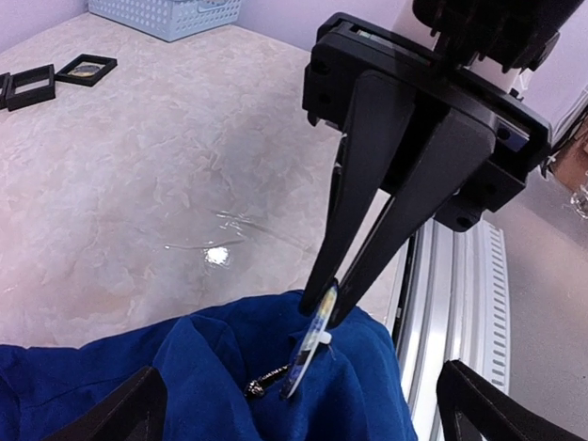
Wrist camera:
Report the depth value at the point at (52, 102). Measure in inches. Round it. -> It's 13 in away.
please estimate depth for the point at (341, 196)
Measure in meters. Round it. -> Depth: 0.10 m.
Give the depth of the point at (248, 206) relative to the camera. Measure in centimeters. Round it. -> The point at (248, 206) sits about 31 cm away.
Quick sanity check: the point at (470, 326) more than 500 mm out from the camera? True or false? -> false
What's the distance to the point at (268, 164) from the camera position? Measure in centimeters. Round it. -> Looks like 35 cm.
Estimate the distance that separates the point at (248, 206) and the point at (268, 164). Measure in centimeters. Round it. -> About 7 cm, straight-line.
